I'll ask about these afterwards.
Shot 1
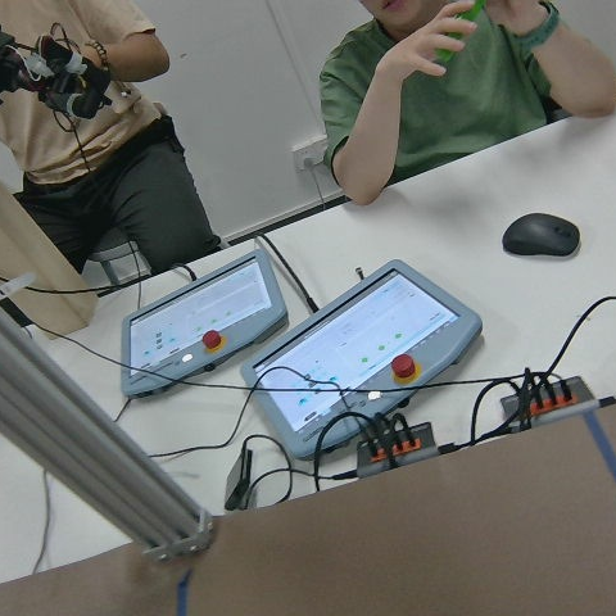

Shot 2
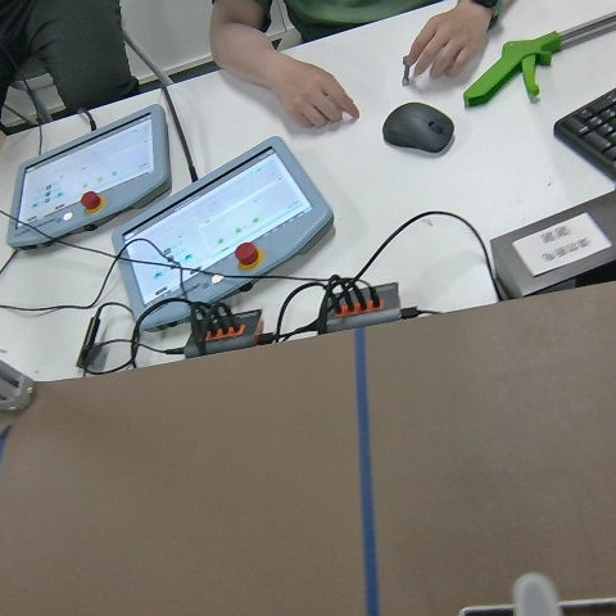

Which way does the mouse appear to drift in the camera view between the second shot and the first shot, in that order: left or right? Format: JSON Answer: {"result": "right"}
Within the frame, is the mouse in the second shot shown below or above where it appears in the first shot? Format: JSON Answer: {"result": "above"}
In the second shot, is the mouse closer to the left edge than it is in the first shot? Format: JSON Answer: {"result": "yes"}
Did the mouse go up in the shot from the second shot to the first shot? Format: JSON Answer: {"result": "no"}
